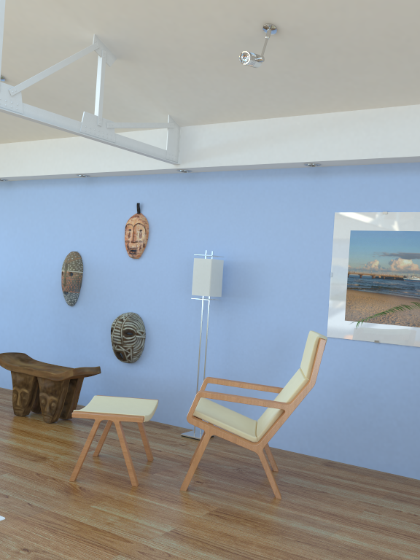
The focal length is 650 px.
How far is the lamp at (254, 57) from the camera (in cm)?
399.3
